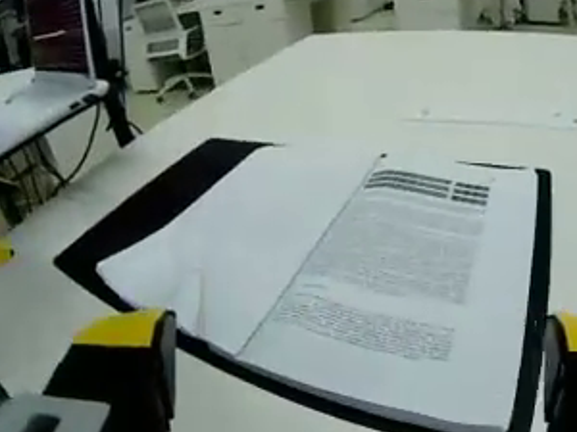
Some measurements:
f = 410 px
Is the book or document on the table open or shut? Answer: It is open
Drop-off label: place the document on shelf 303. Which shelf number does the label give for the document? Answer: Shelf 303
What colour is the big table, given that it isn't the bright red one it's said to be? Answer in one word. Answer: White
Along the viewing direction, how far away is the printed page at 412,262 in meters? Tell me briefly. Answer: 0.315 m from the camera.
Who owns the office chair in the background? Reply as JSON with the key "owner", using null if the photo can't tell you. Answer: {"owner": null}
